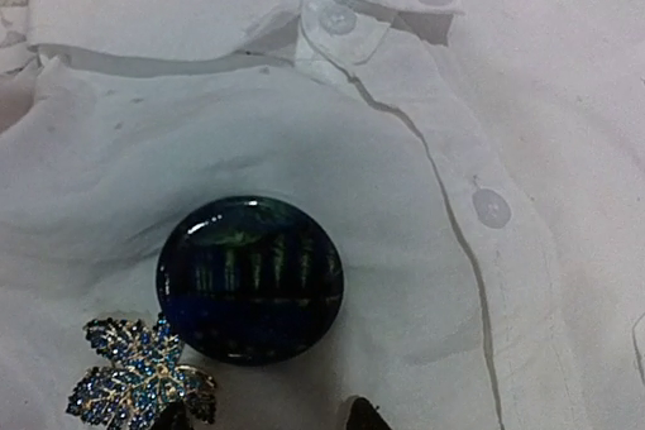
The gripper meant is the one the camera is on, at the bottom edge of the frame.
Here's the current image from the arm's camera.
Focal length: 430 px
Q1. How should the jaws travel relative to themselves to get to the round dark blue disc?
A. left 0.4 centimeters; up 2.8 centimeters; forward 1.8 centimeters
B. left 0.4 centimeters; down 2.8 centimeters; forward 1.8 centimeters
A1. A

